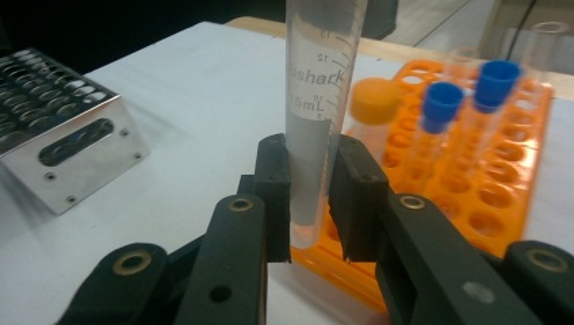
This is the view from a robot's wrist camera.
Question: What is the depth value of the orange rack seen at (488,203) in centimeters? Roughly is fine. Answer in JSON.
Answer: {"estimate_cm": 18}

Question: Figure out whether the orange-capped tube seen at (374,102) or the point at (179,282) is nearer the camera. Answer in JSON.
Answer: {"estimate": "point at (179,282)"}

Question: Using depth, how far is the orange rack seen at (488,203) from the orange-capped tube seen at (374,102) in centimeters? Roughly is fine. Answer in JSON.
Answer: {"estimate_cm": 12}

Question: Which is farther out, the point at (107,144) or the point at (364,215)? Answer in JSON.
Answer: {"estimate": "point at (107,144)"}

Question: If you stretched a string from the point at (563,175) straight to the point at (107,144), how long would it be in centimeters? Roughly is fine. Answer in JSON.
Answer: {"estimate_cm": 40}

